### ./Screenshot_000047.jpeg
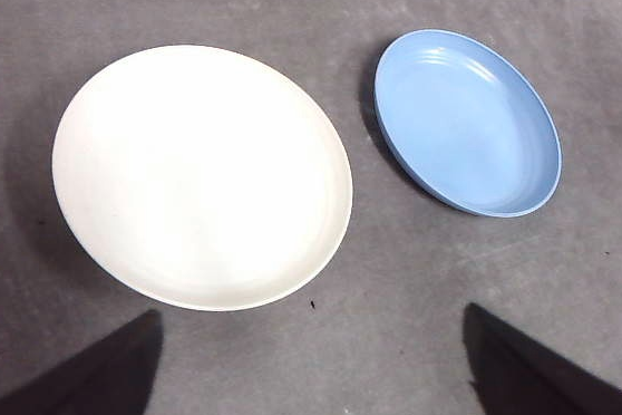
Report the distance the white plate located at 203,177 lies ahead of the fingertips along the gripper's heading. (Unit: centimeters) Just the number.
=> 25
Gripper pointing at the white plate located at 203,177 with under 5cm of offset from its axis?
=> No
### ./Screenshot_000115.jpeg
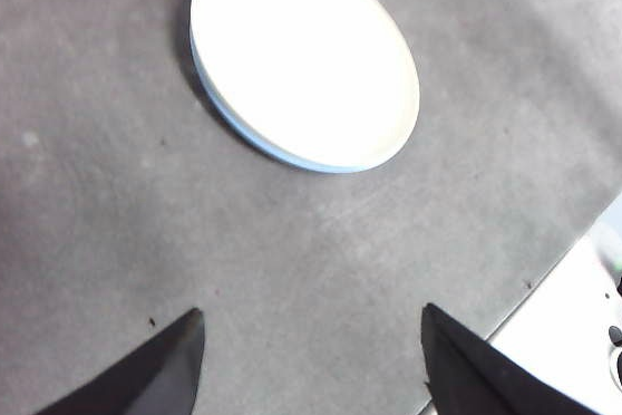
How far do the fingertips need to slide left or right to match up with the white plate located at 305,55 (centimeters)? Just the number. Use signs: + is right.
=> -1
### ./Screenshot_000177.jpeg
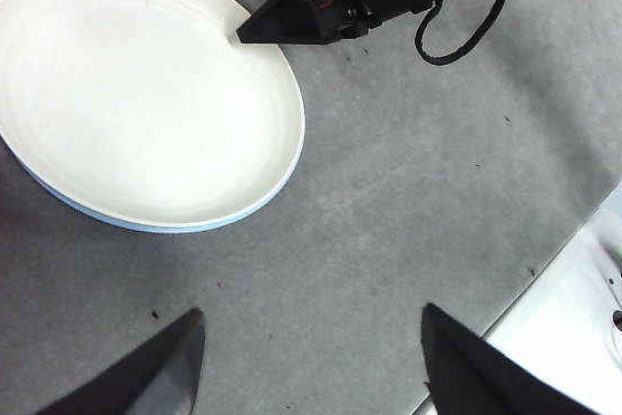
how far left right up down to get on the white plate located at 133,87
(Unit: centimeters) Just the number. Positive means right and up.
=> [-13, 2]
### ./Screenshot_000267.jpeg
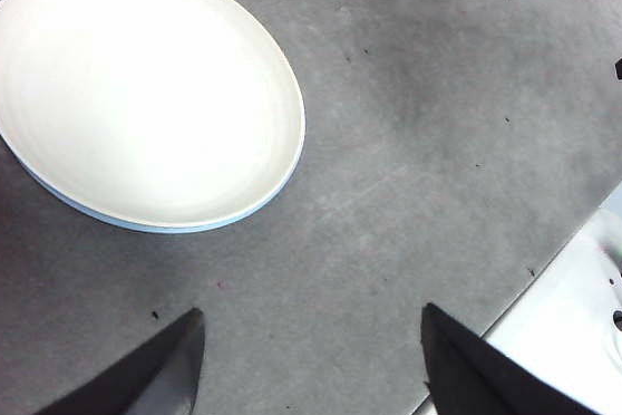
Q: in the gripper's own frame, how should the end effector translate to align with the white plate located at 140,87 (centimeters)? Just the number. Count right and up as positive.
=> [-12, 2]
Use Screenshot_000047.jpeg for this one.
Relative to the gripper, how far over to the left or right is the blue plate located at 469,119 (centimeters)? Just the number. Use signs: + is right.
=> 15
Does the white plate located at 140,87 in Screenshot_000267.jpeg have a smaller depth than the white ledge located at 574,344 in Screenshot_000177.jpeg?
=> Yes
